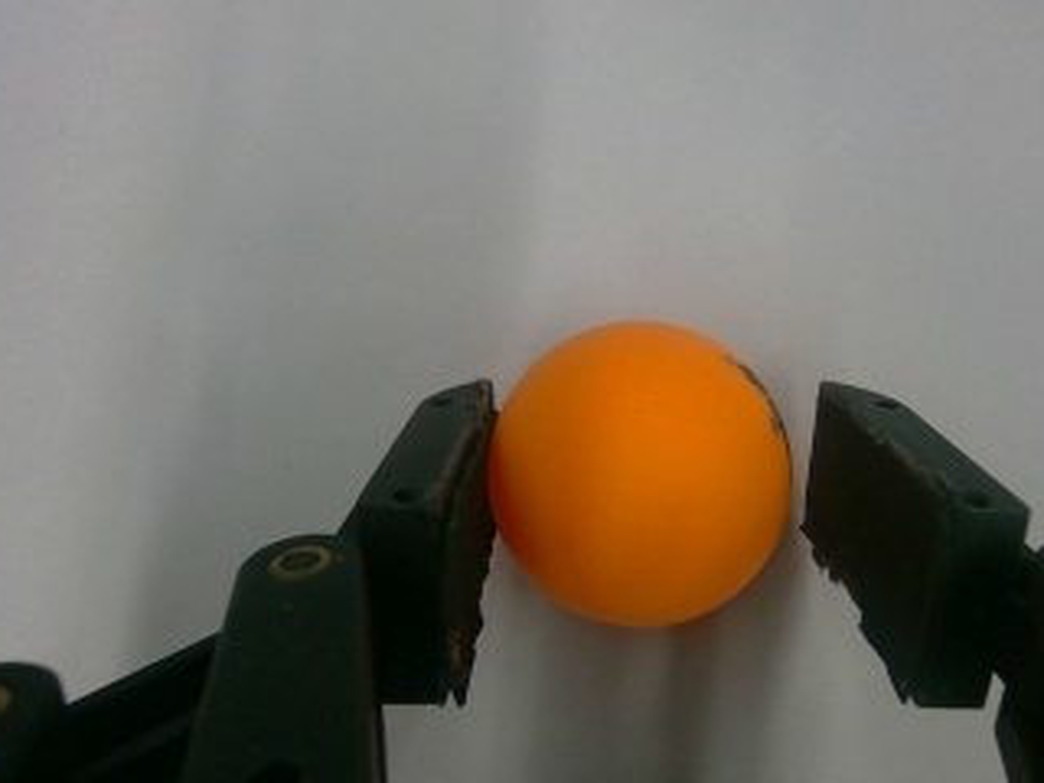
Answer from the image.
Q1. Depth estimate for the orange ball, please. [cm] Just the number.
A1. 7.2

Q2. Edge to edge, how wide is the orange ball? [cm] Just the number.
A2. 3.4

